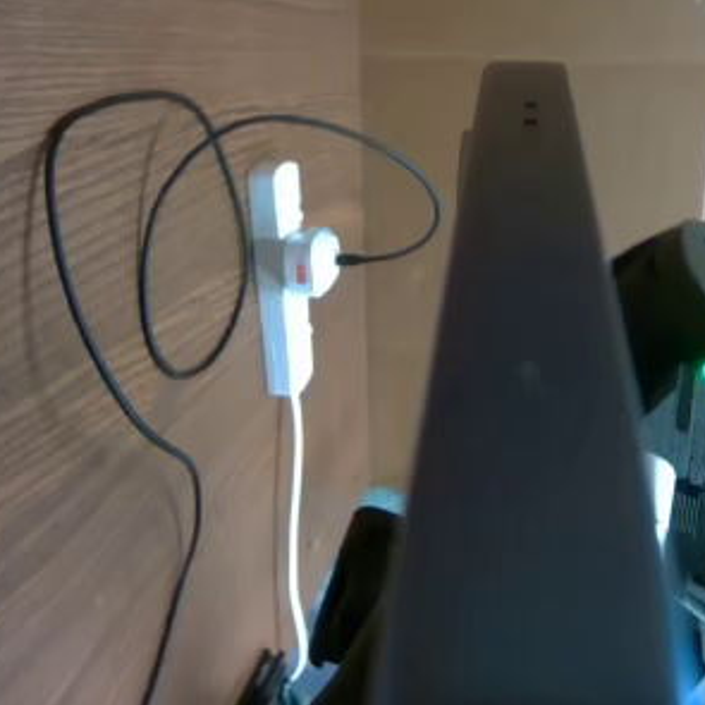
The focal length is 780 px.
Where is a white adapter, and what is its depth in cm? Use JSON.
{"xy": [297, 249], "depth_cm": 63.6}
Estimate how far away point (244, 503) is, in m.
0.65
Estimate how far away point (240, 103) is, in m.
0.60
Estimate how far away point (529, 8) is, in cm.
90.1
